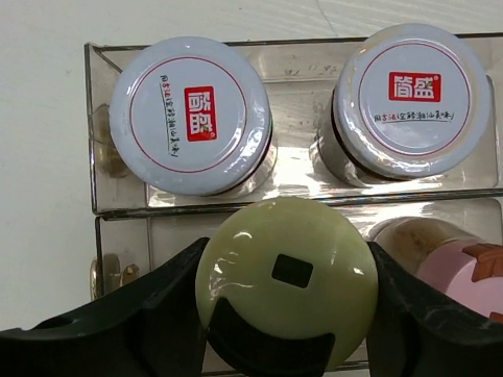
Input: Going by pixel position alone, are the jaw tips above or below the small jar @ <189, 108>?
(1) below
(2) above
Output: (1) below
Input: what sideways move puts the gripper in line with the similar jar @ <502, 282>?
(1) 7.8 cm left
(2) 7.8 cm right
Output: (2) 7.8 cm right
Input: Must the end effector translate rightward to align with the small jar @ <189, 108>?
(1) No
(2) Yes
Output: (1) No
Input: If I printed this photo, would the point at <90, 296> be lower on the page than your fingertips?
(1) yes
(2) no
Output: (1) yes
